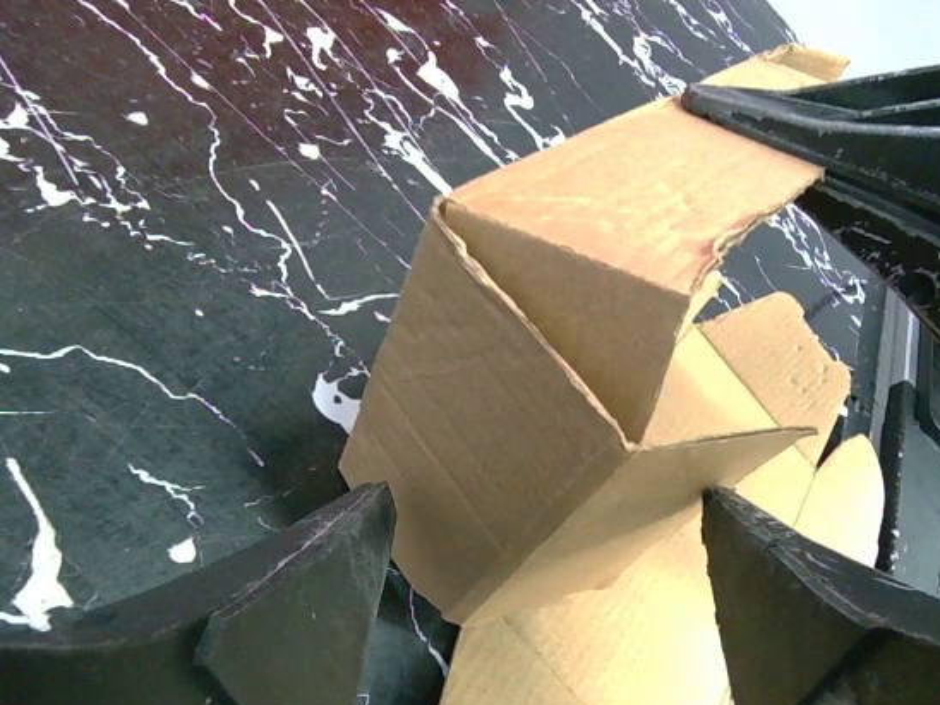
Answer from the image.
Is the cardboard @ (x=542, y=445) within a radius of 80 mm around the gripper fingertips?
Answer:
Yep
